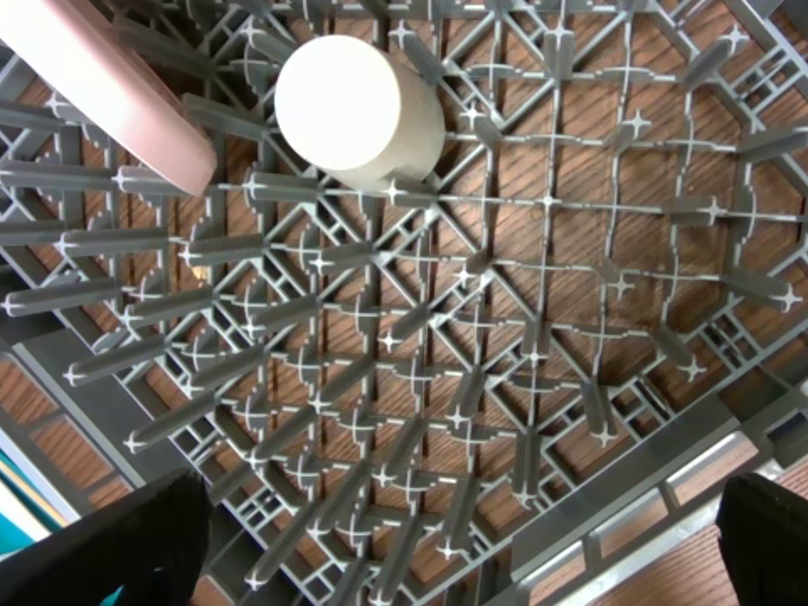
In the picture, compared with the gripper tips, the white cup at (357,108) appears higher.
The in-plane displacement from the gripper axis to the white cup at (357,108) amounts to 5 cm left and 5 cm up.
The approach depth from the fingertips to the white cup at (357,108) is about 18 cm.
